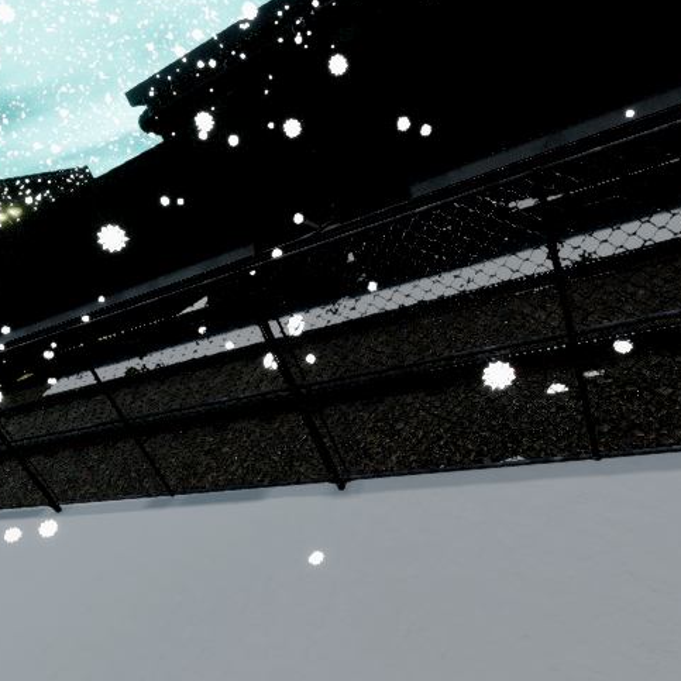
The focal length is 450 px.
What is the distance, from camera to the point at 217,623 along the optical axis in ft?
10.9

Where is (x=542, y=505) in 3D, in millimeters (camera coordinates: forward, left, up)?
(3208, -1438, -1180)

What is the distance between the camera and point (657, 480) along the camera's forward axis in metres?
3.01

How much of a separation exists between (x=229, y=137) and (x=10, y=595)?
7.63 metres

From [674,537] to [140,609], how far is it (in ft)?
13.1

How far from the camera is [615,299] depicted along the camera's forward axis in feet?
16.7

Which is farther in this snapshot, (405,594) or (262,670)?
(405,594)

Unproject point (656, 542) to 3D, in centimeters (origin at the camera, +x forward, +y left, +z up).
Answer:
(277, -194, -124)

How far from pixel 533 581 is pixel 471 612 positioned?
45 centimetres

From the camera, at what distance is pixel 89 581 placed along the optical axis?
4249 millimetres

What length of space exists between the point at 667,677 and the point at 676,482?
115cm

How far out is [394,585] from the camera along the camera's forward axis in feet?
10.8

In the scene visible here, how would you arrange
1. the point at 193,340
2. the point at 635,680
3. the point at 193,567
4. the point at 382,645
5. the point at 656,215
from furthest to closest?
the point at 193,340 > the point at 656,215 > the point at 193,567 > the point at 382,645 > the point at 635,680

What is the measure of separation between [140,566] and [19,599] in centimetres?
140

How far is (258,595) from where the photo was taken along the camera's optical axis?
3357mm

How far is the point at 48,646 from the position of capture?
12.2ft

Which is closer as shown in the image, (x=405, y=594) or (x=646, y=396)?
(x=405, y=594)

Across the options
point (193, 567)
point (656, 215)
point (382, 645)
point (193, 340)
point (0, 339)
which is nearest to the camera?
point (382, 645)

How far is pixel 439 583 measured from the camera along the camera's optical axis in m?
3.18

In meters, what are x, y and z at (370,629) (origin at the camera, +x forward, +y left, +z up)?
(3.06, -0.20, -1.98)

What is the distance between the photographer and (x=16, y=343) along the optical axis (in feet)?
42.3

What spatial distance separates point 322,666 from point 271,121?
29.9ft
